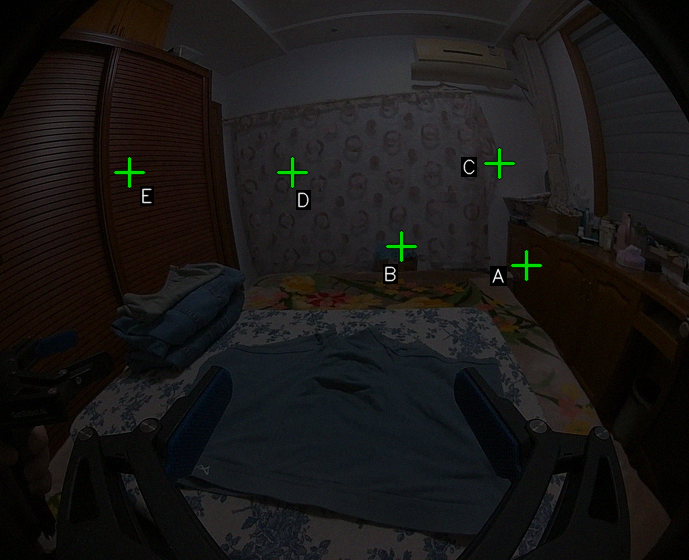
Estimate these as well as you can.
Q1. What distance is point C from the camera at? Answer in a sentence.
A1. The distance from the camera to point C is 1.73 m.

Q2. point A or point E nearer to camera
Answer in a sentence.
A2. Of point E and point A, the one nearer the lens is point E.

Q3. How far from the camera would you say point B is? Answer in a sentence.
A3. As far as I can tell, point B is 2.17 m from the camera.

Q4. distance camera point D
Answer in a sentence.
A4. The camera's distance to point D comes out to 2.17 m.

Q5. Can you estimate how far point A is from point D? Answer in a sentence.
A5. A string stretched from point D to point A would measure 2.03 m.

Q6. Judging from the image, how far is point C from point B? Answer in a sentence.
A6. Point B lies at a distance from point C of about 1.12 m.

